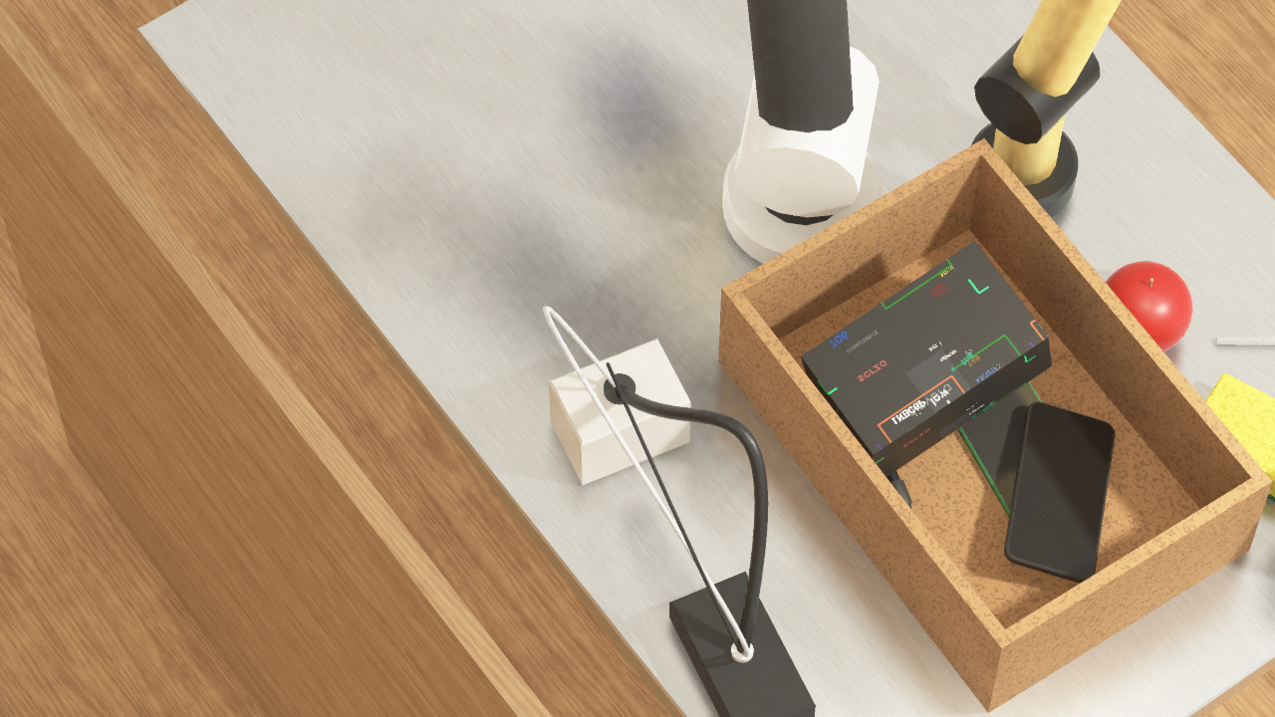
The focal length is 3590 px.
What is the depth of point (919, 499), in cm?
290.8
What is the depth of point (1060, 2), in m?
2.77
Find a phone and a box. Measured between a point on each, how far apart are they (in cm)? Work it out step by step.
Phone: at (1060, 492), depth ~ 288.4 cm
Box: at (929, 358), depth ~ 285.4 cm
Gap in the image plane ~ 15.2 cm
Depth gap = 288.4 - 285.4 = 3.0 cm
Straight-line distance = sqrt(gap in the image plane**2 + depth gap**2) = sqrt(15.2**2 + 3.0**2) = 15.5 cm
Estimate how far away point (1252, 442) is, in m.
2.90
